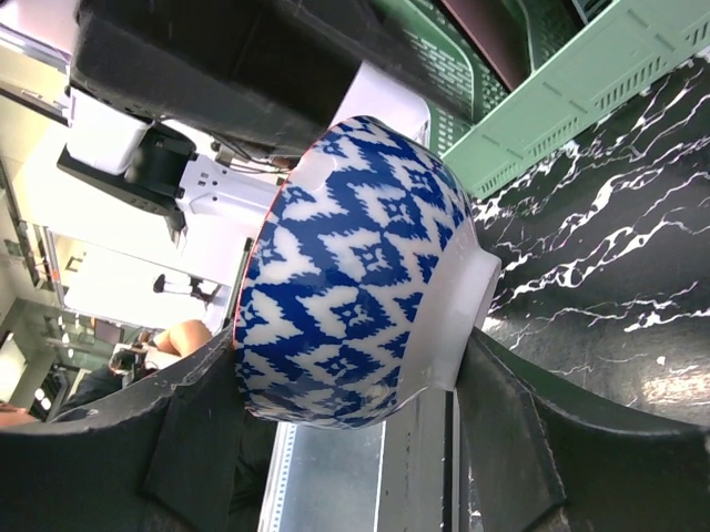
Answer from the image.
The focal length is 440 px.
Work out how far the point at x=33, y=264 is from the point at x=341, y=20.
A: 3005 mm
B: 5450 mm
B
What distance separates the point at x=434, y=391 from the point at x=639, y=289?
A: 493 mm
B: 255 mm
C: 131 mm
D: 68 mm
B
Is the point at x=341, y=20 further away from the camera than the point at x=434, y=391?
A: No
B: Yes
A
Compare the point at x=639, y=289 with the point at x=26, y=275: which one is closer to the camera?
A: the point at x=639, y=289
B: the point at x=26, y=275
A
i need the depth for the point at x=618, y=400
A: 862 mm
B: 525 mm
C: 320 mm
C
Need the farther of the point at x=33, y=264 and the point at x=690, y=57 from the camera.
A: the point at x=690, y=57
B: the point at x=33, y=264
B
